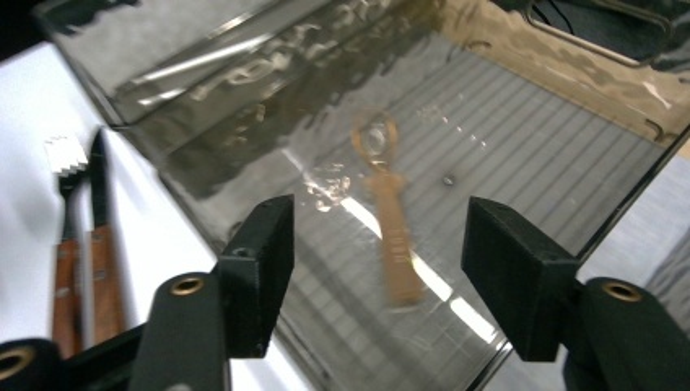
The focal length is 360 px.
**Question:** Find the distance between the small wooden spoon at [393, 233] and the camera.
**Answer:** 21.2 cm

**Question:** Check whether the distance from the camera to point [139, 272] exceeds 40 cm. (yes/no)
**Answer:** No

**Question:** Depth estimate for point [500, 93], please.
**Answer:** 25.9 cm

**Question:** Along the viewing direction, how far away is point [508, 17]?
**Answer:** 26.0 cm

**Question:** I'd like to know the distance between the small wooden spoon at [393, 233] and point [375, 210].
**Answer:** 1.9 cm

